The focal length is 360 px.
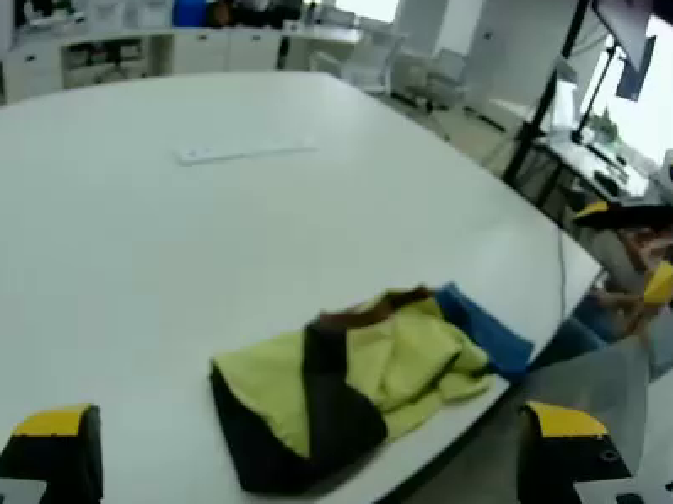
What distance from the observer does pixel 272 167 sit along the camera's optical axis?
626 millimetres

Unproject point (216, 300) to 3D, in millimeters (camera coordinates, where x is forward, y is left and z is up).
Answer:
(375, 131, -54)

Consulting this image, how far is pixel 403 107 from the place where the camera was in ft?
12.249

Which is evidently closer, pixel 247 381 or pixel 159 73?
pixel 247 381

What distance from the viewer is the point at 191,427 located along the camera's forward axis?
0.262m

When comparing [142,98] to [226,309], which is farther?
[142,98]

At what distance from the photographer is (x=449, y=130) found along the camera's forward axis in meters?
3.671

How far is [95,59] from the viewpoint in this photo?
3.252m

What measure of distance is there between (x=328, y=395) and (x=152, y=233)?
30.7 centimetres

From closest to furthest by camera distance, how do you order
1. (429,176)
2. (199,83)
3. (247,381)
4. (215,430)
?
(215,430) < (247,381) < (429,176) < (199,83)

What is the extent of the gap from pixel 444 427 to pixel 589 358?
0.197 m

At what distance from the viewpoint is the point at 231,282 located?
15.81 inches

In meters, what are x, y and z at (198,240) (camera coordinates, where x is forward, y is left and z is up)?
(0.439, 0.178, 0.016)

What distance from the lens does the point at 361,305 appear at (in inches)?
15.24

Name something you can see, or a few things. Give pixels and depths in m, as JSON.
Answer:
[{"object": "pale strip", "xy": [243, 152], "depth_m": 0.644}, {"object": "white table", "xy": [58, 252], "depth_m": 0.357}, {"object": "garment", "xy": [353, 386], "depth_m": 0.313}]

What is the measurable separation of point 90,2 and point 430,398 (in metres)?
2.525

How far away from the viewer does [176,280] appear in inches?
14.96

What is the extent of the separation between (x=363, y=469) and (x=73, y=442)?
0.267 metres
